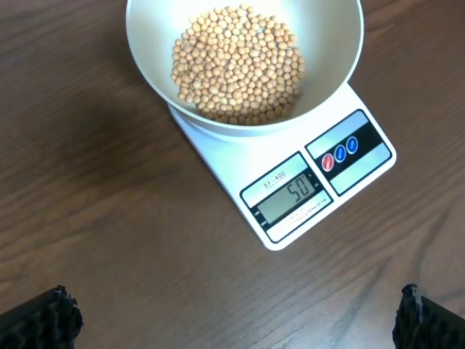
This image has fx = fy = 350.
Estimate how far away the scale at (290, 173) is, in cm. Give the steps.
Physical size ~ 15.0 cm
Edge pixels: (220, 182), (350, 88)
Size in pixels = sqrt((350 - 220)**2 + (182 - 88)**2) = 160 px
Distance = focal length * physical size / size in pixels = 350 * 15.0 / 160 = 32.8 cm
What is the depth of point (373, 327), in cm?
30.3
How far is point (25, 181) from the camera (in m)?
0.31
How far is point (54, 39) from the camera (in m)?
0.34
